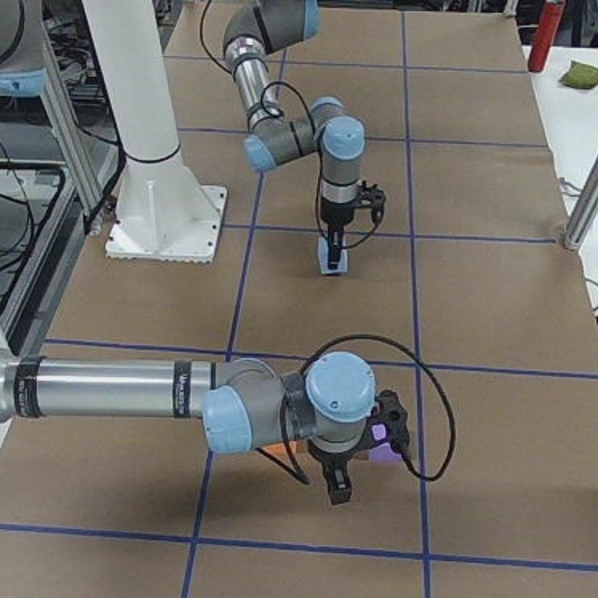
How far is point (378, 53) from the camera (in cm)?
197.8
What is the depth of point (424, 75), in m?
1.893
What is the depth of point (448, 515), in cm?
104.5
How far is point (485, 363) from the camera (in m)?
1.235
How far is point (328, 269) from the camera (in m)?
1.347
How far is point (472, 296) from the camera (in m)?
1.349
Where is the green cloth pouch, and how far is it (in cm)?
(579, 75), 204.1 cm
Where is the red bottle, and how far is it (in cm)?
(547, 29), 198.3 cm
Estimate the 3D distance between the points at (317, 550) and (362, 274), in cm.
66.5
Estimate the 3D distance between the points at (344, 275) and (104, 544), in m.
0.764
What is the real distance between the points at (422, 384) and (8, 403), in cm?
77.3
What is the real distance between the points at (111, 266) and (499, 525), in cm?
102.1
